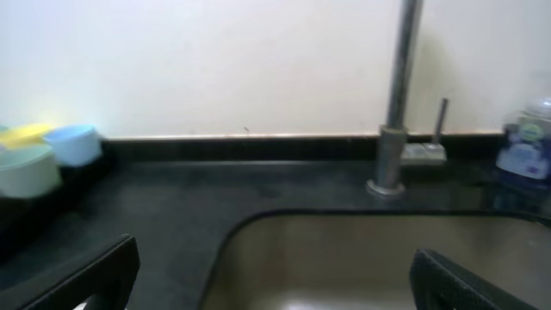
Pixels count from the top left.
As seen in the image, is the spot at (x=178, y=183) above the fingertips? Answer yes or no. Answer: Yes.
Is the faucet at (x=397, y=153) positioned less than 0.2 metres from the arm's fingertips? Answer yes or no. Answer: No.
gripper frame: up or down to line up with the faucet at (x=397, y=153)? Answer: Down.
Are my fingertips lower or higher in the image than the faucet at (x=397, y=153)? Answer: Lower.
